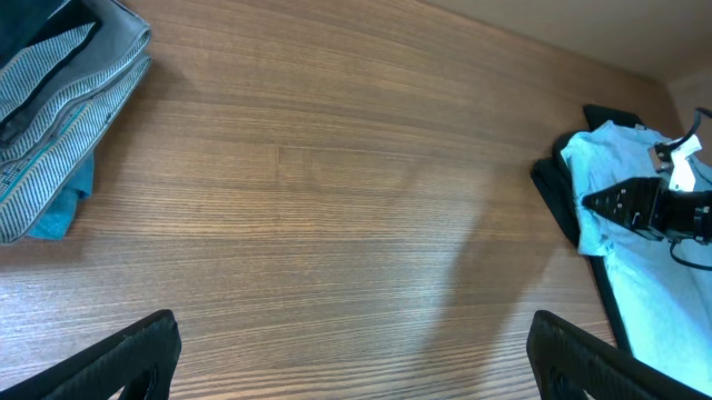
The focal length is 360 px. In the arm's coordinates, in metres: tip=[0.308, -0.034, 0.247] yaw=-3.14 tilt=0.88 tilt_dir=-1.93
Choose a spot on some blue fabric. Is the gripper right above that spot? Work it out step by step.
Blue fabric: pixel (50, 229)
Spot straight below the gripper: (238, 328)
Gap right in the picture ≈ -0.149 m
Gap up in the picture ≈ 0.069 m
Picture right, in the arm's axes = (cos(yaw), sin(yaw)) = (cos(-3.14), sin(-3.14)) = (-1.000, -0.002)
Picture up, in the arm's axes = (-sin(yaw), cos(yaw)) = (0.002, -1.000)
Move = gap right · picture right + gap up · picture up = -0.149 · (-1.000, -0.002) + 0.069 · (0.002, -1.000) = (0.149, -0.069) m
New position = tip + move = (0.308, -0.034) + (0.149, -0.069) = (0.457, -0.103) m
Distance to move = √(0.149² + (-0.069)²) = 0.164 m
Lined up (within 0.02 m)? 0.164 ≥ 0.02, so no
